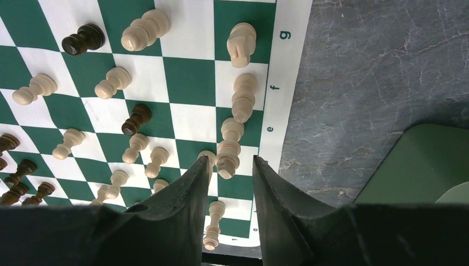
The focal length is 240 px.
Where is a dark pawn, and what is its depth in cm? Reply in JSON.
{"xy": [88, 40], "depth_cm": 15.1}
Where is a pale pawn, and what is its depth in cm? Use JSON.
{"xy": [43, 86], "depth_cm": 18.1}
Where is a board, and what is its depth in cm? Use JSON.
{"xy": [181, 70], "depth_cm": 17.1}
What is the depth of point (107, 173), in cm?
25.0
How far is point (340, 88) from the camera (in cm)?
16.8
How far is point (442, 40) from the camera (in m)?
0.142
